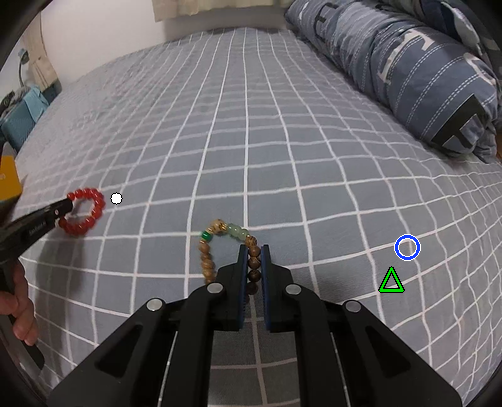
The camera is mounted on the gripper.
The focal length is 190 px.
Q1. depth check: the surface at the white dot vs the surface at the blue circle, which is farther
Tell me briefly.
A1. That would be the surface at the white dot.

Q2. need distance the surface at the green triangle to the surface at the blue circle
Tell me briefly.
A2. Straight line: 35mm.

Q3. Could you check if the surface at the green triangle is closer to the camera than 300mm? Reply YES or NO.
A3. YES

